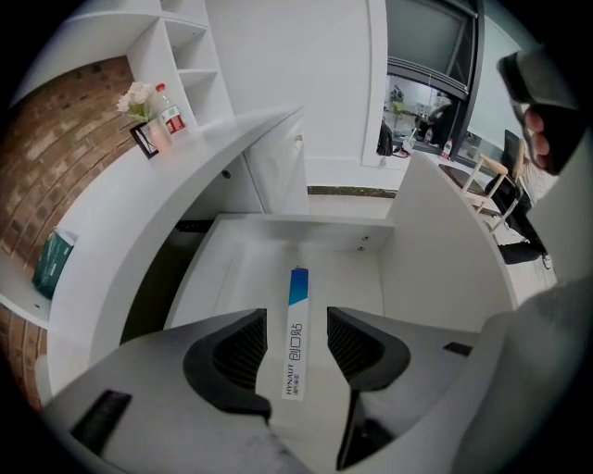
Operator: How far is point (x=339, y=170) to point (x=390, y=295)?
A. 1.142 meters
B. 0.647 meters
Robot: A
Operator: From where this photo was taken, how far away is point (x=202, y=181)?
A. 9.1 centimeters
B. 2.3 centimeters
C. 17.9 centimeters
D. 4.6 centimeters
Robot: A
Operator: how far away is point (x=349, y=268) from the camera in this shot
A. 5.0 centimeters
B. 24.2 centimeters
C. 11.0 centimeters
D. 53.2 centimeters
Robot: B
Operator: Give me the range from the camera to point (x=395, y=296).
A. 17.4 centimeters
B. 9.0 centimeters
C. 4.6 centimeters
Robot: A
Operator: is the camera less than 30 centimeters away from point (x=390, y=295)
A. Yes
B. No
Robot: A
